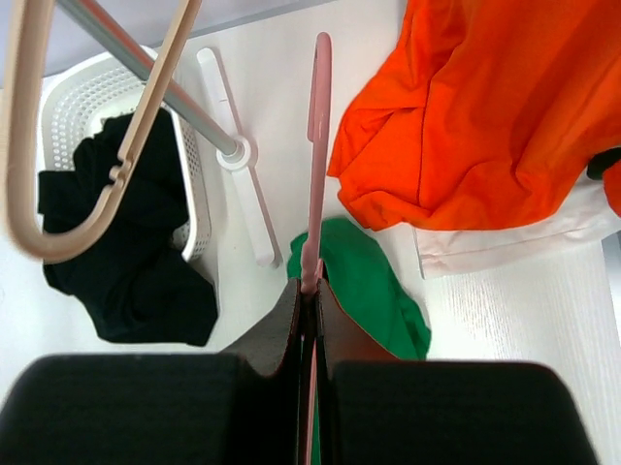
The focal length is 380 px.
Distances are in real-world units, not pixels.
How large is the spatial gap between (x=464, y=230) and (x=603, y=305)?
0.614ft

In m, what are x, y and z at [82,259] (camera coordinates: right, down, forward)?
(-0.333, 0.034, 0.539)

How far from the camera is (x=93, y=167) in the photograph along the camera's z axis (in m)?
0.521

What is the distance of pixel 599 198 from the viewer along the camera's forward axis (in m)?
0.462

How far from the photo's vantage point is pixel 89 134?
25.54 inches

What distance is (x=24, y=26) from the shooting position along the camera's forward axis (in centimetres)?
15.6

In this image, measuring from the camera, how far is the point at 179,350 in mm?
586

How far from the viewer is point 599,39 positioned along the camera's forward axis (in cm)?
28.0

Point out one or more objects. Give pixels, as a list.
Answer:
- pink hanger (316,136)

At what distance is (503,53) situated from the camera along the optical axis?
0.373 m

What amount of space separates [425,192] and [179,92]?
31.9 centimetres

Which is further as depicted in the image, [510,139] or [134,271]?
[134,271]

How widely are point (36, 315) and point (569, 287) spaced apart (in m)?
0.830

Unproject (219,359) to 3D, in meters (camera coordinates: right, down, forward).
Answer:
(-0.009, 0.011, 0.034)

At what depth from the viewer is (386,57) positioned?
546mm

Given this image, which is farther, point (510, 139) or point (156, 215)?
point (156, 215)

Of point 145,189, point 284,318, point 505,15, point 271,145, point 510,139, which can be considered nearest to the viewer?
point 284,318

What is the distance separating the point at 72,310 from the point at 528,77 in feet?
2.408
